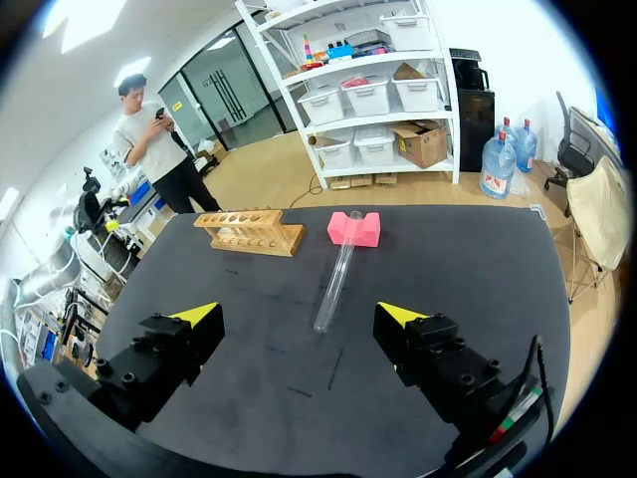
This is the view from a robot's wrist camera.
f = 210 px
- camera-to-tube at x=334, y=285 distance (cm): 30
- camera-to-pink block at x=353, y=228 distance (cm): 34
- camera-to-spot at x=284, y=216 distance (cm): 48
